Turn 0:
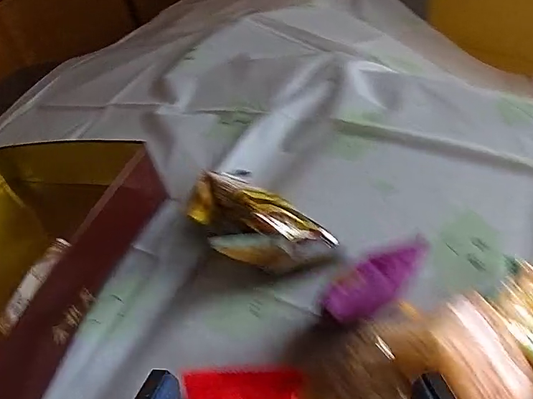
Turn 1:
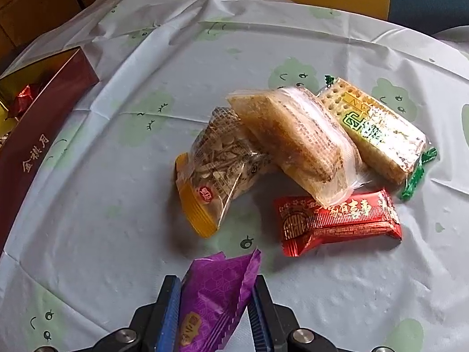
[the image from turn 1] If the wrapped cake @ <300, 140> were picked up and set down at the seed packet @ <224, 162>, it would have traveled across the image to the left.
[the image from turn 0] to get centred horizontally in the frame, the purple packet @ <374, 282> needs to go left.
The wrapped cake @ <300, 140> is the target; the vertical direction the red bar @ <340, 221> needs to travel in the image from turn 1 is up.
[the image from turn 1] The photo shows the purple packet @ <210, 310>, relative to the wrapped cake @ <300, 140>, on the left.
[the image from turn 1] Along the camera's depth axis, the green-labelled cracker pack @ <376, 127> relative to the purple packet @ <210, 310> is farther.
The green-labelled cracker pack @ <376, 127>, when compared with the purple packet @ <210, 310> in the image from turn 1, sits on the right.
